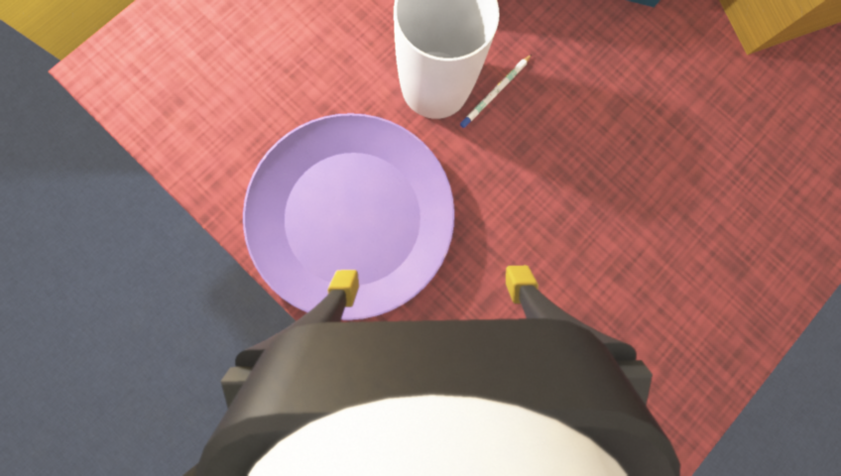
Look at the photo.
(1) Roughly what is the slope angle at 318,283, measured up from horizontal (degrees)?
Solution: 33
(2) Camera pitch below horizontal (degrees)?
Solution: 82
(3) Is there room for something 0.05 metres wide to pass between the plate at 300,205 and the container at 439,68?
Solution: nope
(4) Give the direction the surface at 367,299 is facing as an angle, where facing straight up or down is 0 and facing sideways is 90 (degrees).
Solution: 37
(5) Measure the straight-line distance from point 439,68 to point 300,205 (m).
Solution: 0.20
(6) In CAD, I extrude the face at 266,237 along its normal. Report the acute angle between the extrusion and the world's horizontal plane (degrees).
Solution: 53
